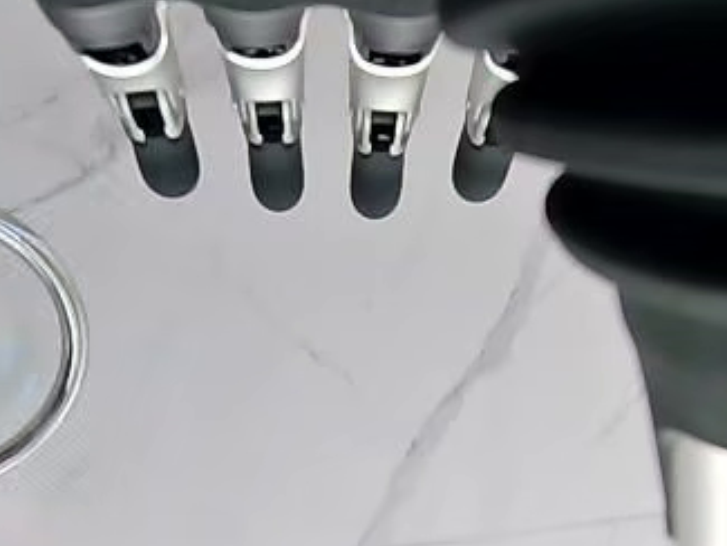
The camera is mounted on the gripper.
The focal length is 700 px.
What is the distance between the camera and point (150, 307) (millimetres)? No need to be exact. Number only. -> 661
Depth estimate for point (687, 345), please. Use millimetres. No need to be exact. Number only. -> 70
Which lies at the greater depth: point (309, 365) or point (542, 23)? -> point (309, 365)
By what amount is point (110, 321) deeper than point (663, 198) (millimetres)? No need to be exact. Number only. -> 576
Point (620, 506) — depth (millimetres)? No need to be exact. Number only. -> 1070
Judging from the image, how far is point (542, 23) from point (663, 198) (millimetres)? No need to be exact. Number only. -> 20
What's the length of the vector from point (150, 307) to point (110, 321) (millimetres)? No need to be exact. Number only. -> 38
